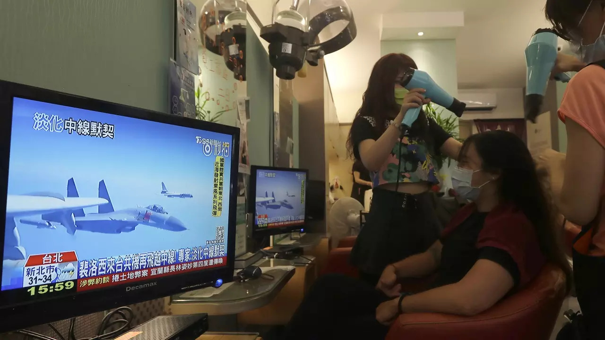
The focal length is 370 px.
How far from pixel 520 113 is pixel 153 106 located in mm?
7064

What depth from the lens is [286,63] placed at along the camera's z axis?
2.08m

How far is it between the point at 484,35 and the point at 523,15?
0.52m

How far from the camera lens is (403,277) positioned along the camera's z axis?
1.47 meters

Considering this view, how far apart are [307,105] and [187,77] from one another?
2.19 m

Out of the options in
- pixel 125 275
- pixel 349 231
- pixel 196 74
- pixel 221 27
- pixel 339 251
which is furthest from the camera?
pixel 349 231

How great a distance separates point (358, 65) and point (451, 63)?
1600 mm

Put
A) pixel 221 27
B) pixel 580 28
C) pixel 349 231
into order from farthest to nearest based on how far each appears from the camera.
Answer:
pixel 349 231, pixel 221 27, pixel 580 28

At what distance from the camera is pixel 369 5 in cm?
373

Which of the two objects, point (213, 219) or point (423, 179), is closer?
point (213, 219)

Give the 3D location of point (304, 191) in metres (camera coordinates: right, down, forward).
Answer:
(0.01, 0.13, 2.38)

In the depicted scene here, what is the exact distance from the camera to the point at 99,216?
0.70 m

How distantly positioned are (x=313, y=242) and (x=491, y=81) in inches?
215

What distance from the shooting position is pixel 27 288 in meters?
0.59

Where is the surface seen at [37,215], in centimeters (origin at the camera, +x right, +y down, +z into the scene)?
(-43, 7, 61)

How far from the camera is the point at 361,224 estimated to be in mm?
2852

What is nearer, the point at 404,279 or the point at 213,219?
the point at 213,219

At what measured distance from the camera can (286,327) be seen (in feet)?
4.18

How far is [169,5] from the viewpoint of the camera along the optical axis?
127cm

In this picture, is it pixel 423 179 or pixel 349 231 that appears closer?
pixel 423 179

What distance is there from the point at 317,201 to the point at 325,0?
1.46 m

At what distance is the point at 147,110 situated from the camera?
0.78 meters

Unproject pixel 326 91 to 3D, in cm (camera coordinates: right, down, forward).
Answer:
(25, -83, 395)
